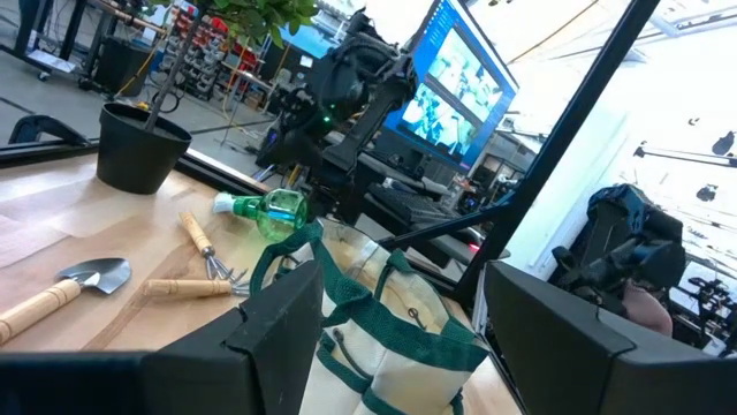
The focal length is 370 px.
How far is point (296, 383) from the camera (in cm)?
8.1
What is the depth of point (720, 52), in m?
3.069
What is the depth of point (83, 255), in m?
0.356
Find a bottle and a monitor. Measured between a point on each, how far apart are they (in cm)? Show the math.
Bottle: at (278, 209), depth ≈ 58.4 cm
Monitor: at (443, 122), depth ≈ 121.5 cm
Gap in the image plane ≈ 47.5 cm
Depth gap = 121.5 - 58.4 = 63.1 cm
Distance = √(gap in the image plane² + depth gap²) = √(47.5² + 63.1²) = 79.0 cm
